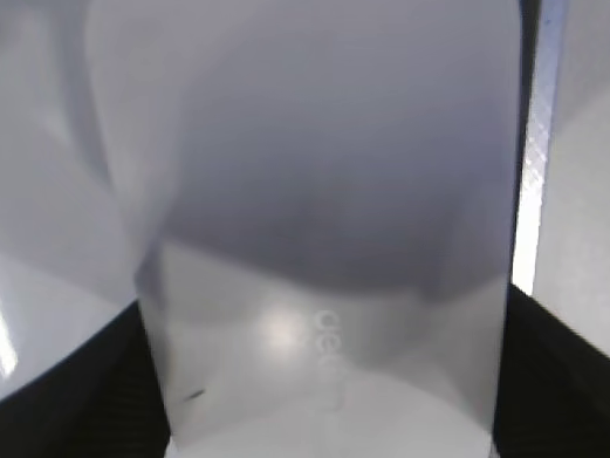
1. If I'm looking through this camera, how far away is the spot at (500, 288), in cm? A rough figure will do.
10
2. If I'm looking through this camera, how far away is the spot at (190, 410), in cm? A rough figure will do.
11
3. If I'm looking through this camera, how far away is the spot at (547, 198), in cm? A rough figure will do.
14
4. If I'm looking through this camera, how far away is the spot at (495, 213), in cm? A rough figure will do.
9
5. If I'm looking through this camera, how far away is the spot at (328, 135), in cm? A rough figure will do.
8
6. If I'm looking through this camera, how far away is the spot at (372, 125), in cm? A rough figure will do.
8
